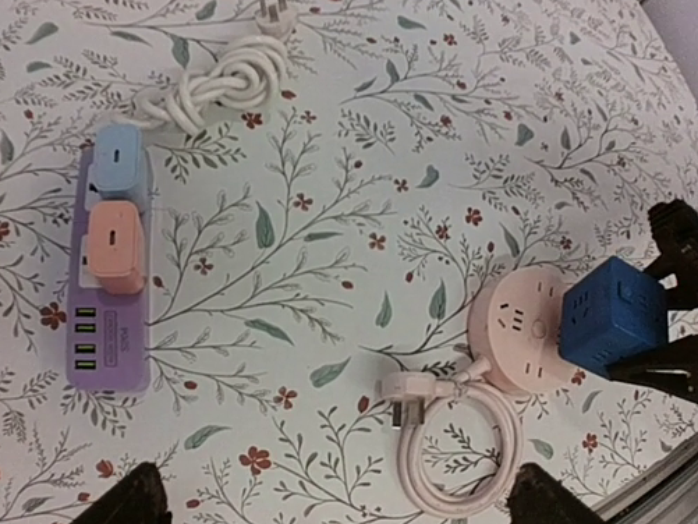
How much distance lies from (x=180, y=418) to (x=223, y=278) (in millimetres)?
98

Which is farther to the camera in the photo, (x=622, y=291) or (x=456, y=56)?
(x=456, y=56)

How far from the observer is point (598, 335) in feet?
0.924

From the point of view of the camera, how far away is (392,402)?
0.315 m

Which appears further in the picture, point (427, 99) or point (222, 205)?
point (427, 99)

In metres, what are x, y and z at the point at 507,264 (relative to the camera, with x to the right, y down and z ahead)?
(0.135, 0.002, 0.388)

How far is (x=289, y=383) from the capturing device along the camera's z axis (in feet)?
1.008

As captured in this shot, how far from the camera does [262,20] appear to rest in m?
0.340

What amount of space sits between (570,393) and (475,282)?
0.134 metres

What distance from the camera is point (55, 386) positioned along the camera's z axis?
258 millimetres

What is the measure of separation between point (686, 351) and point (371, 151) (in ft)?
0.916

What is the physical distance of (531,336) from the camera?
0.340 m

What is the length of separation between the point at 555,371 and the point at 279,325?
8.37 inches

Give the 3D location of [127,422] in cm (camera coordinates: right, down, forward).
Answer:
(-14.0, 10.3, 26.8)

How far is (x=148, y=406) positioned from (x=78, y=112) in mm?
225

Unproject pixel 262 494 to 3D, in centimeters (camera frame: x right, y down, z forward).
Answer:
(-5.5, 15.1, 28.0)

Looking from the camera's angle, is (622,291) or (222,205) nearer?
(622,291)

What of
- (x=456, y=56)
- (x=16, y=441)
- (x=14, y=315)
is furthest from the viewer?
(x=456, y=56)

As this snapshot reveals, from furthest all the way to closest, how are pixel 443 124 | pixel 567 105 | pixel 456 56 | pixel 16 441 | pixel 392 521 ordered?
pixel 567 105 > pixel 456 56 > pixel 443 124 > pixel 392 521 > pixel 16 441

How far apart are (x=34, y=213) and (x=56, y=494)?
7.50 inches

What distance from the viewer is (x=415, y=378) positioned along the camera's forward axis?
0.305m

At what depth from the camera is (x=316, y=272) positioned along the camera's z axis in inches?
13.21

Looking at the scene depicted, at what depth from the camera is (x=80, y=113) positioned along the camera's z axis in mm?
312
